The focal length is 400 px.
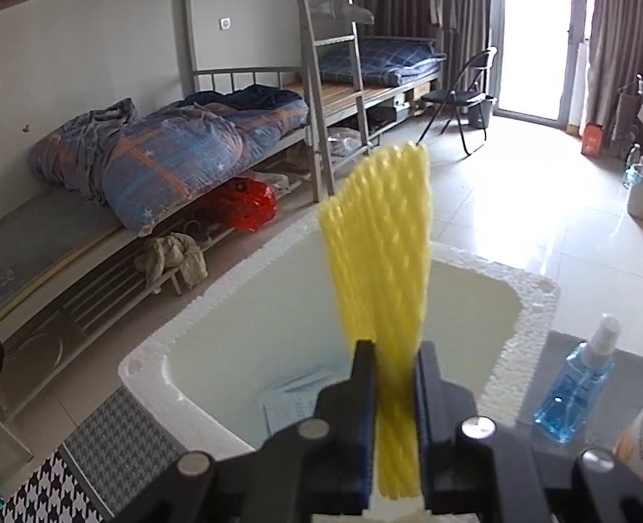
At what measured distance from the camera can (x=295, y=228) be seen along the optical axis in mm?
266

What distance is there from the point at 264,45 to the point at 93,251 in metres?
2.23

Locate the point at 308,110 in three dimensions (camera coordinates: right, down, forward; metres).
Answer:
(-0.082, -0.755, 1.897)

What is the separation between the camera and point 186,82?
7.478 feet

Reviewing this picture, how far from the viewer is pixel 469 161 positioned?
2.52 m

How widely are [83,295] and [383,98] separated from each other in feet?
7.26

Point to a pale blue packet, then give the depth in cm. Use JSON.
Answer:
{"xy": [290, 402], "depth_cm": 25.4}

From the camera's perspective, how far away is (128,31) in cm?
180.7

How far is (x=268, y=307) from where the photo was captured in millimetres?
244

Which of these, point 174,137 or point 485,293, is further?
point 174,137

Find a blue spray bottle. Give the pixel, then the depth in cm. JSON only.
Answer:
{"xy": [577, 386], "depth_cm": 23.2}

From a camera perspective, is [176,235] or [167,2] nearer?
[176,235]

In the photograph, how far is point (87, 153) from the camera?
1.48 m

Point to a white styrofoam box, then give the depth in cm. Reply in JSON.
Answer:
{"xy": [528, 321], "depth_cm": 17.4}

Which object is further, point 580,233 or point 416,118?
point 416,118

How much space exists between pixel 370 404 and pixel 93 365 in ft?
5.33

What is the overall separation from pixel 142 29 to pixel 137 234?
4.821 ft

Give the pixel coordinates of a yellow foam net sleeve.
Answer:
(384, 264)

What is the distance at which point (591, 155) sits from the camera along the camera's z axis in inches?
98.93

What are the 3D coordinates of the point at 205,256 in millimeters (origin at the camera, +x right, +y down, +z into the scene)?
(-560, -19, 1839)

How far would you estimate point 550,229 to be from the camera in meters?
1.80
